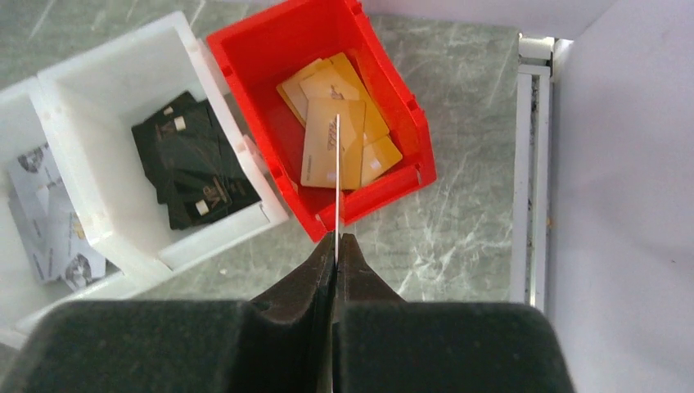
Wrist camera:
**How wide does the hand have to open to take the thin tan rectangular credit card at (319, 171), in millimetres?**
54

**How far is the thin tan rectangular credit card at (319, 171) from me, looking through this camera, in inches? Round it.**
13

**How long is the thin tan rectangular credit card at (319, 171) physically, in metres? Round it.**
0.08

